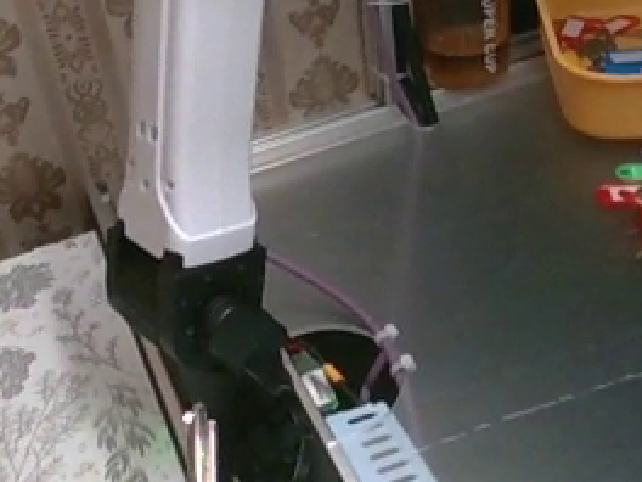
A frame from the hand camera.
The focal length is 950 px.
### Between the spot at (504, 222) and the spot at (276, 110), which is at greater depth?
The spot at (276, 110)

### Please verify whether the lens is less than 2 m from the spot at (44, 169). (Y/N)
Y

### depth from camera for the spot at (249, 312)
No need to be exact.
0.51 m

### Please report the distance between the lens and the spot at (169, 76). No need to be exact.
0.44 m

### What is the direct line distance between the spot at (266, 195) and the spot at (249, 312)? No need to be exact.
0.30 m

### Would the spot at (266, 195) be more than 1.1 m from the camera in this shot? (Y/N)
N

